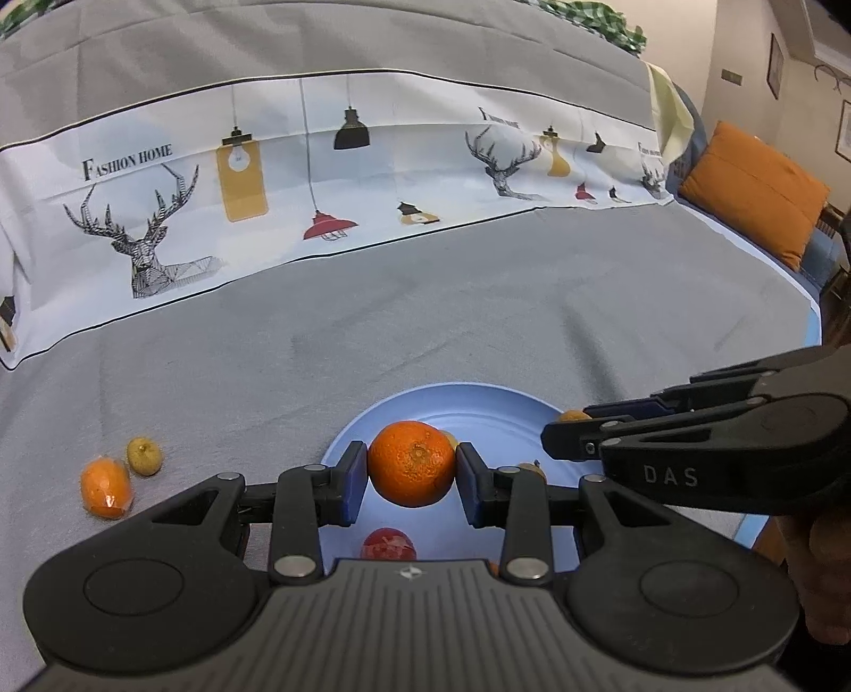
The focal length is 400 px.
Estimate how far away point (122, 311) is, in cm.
35.4
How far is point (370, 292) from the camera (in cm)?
41.4
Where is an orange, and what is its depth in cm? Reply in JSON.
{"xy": [413, 462], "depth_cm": 13.8}
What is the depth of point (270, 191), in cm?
49.7
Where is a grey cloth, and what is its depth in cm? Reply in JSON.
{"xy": [478, 319], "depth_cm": 39.9}
